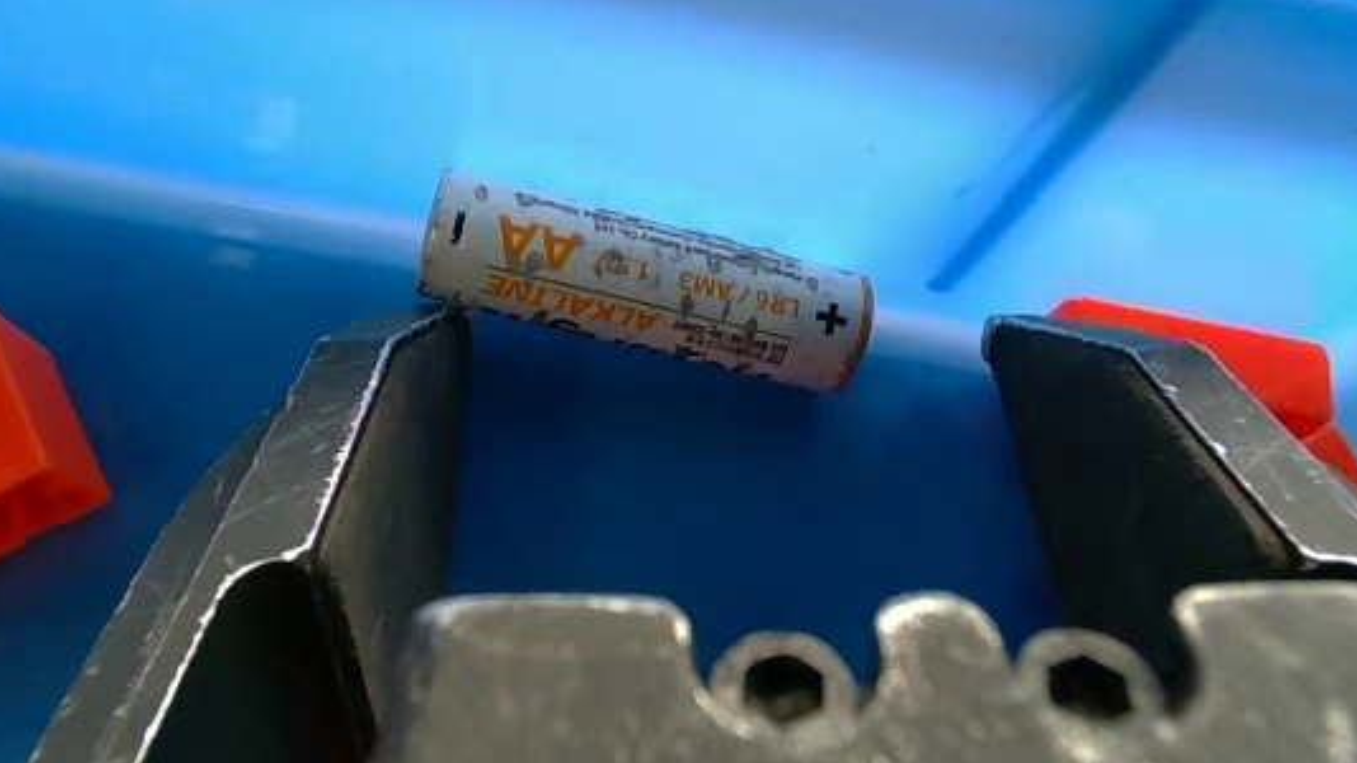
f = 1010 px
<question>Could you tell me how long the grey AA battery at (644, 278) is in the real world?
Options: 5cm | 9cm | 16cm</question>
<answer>5cm</answer>
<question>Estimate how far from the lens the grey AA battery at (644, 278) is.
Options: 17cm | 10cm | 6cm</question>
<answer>10cm</answer>
